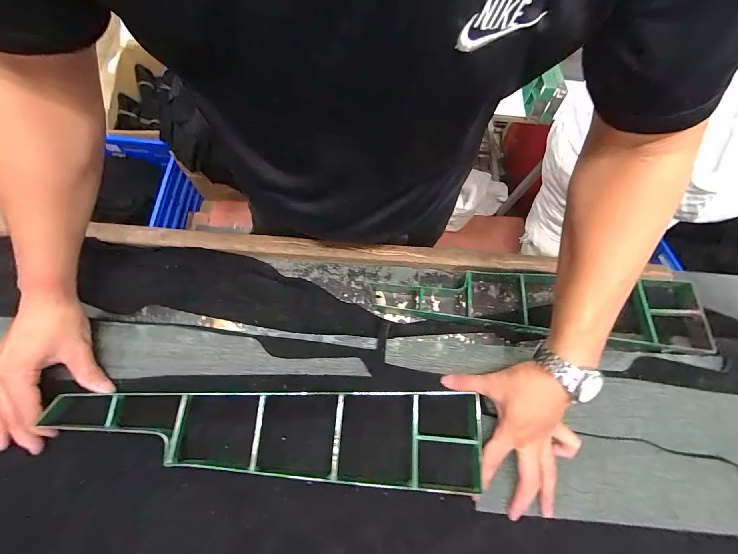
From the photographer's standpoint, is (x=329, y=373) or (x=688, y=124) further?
(x=329, y=373)

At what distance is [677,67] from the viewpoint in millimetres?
224

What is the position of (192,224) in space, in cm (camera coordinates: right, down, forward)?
(-82.9, -24.5, 149.5)

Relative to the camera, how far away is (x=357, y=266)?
0.488m

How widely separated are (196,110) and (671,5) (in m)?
1.429

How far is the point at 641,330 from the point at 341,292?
0.439 metres

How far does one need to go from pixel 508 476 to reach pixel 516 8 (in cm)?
43.9

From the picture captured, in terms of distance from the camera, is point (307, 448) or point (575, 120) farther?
point (575, 120)

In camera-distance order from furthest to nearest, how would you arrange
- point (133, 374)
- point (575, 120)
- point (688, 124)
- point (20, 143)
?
1. point (575, 120)
2. point (133, 374)
3. point (20, 143)
4. point (688, 124)

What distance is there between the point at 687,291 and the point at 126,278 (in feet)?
2.729

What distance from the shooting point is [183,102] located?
1268 mm

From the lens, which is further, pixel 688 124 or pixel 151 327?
pixel 151 327

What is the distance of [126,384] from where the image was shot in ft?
1.256

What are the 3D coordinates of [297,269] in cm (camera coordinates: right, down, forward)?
(-10.8, -1.1, 47.9)

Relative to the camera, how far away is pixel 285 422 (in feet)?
1.280

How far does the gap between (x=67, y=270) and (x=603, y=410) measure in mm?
672

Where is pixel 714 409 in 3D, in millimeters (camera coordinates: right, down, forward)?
(462, 178, 428)

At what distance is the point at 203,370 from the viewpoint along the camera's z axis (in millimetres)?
398

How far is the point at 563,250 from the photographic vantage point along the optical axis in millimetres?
354

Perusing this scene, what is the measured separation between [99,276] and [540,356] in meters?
0.570

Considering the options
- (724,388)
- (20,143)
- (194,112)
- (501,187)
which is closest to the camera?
(20,143)

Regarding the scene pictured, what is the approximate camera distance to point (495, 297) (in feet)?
1.616

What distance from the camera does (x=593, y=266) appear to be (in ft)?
1.056
